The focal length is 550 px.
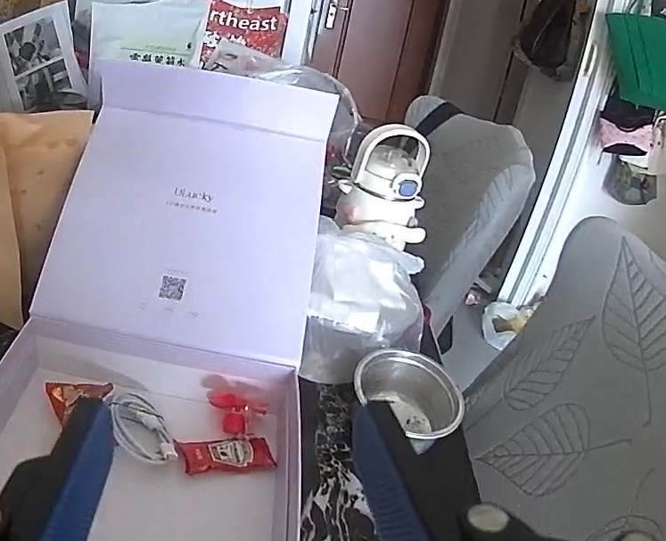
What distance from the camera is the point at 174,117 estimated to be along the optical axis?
19.62 inches

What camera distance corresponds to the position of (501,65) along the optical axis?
3.110m

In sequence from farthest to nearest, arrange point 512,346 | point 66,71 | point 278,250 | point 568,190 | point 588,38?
point 568,190
point 588,38
point 66,71
point 512,346
point 278,250

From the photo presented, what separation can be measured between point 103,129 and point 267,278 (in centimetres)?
21.4

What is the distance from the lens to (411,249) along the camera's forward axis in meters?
0.832

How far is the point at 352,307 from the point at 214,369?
12.7cm

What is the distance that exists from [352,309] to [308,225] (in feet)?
0.278

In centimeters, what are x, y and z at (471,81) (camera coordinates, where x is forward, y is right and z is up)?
(345.7, 96.3, 124.6)

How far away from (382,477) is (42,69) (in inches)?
30.69

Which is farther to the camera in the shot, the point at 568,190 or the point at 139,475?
the point at 568,190

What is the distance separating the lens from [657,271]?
515 mm

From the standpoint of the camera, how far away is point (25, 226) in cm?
45.0

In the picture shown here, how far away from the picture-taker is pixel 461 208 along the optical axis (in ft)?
2.482

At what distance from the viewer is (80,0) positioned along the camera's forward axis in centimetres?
98.7

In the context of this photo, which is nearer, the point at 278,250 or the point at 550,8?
the point at 278,250

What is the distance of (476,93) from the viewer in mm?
3400

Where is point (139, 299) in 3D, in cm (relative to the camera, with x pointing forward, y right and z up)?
(42.0, -15.4, -2.3)

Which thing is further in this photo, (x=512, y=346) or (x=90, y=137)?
(x=512, y=346)

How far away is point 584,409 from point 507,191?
286 mm

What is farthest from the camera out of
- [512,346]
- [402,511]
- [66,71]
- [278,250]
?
[66,71]

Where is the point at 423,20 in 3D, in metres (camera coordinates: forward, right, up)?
(3.833, 0.745, 1.870)

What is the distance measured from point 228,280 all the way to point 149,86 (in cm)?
20.2

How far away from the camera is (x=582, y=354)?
532 mm
